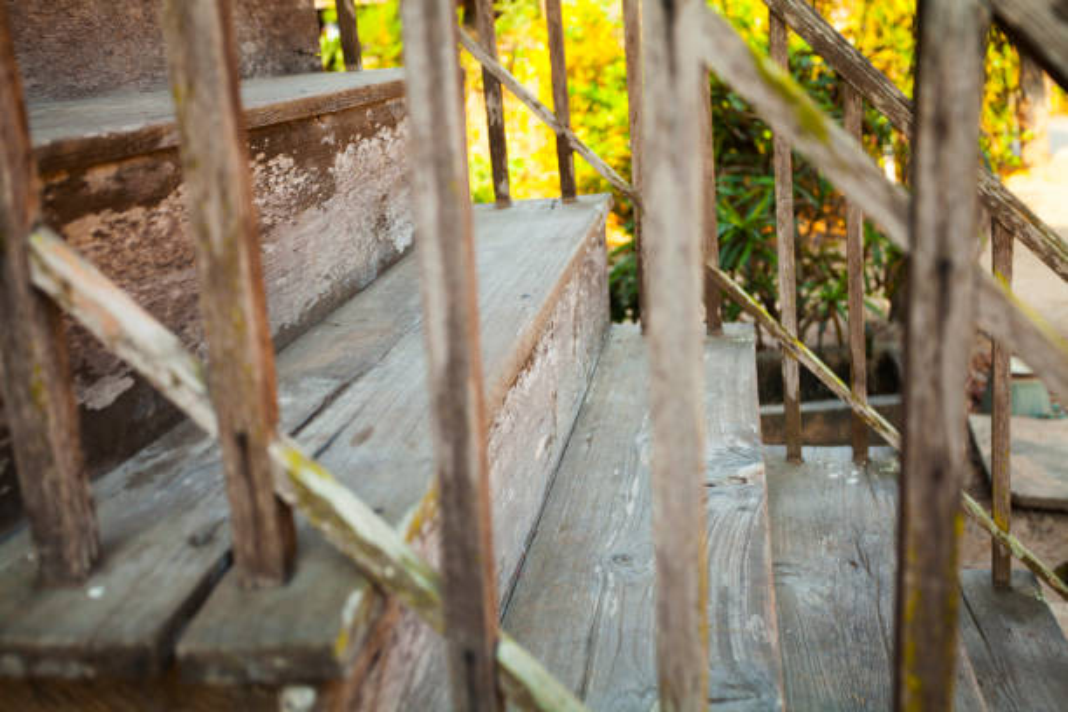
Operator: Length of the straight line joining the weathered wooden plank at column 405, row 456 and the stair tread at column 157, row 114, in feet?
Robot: 1.9 feet
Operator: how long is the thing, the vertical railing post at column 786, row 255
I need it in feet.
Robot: 2.7 feet
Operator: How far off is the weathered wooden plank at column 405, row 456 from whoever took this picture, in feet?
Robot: 5.6 feet
